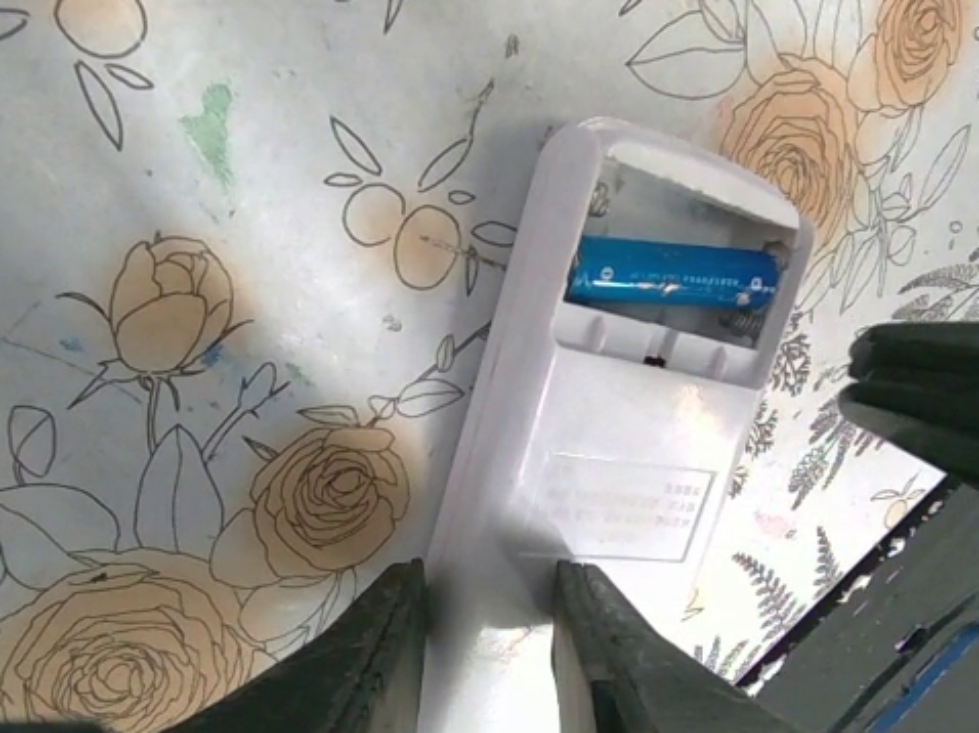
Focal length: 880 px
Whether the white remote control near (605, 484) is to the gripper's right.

yes

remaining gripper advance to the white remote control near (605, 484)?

12 millimeters

